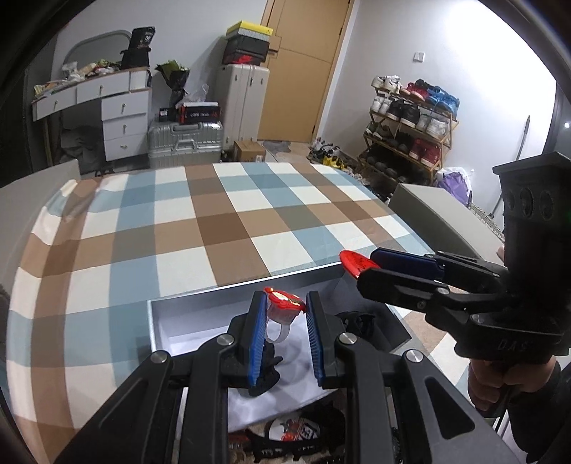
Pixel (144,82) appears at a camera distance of 92.5 cm.
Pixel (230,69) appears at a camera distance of 111.5 cm.
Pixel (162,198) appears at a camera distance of 32.2 cm.
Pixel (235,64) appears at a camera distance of 109.6 cm.
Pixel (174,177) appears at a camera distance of 38.1 cm.
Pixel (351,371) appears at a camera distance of 6.4 cm.
